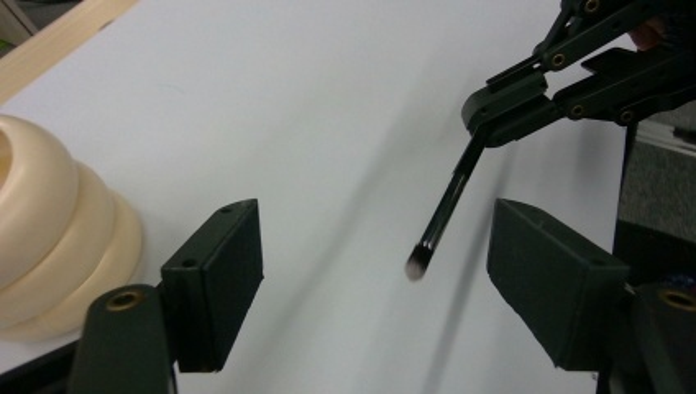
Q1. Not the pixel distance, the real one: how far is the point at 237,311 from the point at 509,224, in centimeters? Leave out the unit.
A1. 7.2

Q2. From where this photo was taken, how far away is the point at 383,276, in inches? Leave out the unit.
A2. 9.1

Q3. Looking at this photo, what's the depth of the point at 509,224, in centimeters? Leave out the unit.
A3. 9.3

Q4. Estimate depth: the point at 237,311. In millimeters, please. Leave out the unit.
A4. 84

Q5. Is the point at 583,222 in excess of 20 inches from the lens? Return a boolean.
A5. False

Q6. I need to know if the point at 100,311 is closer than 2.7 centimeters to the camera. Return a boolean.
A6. False

